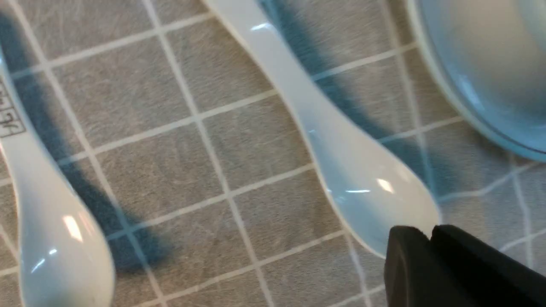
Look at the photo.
### Give the 3D distance separating the surface at (60, 76) and the surface at (159, 267). (in m) No need to be exact. Digits only.
0.09

### What distance separates the surface at (380, 250) from the surface at (339, 23) in m? No need to be exact. Digits only.
0.10

### The surface at (159, 267) — depth in m? No need to be exact. Digits only.
0.18

### distance from camera to the surface at (470, 18) in m? No need to be exact. Digits only.
0.17

### Depth to the surface at (339, 23), please. (in m) No need to be exact. Digits only.
0.17

### Depth to the surface at (380, 250), please. (in m) No need to be exact. Digits only.
0.18

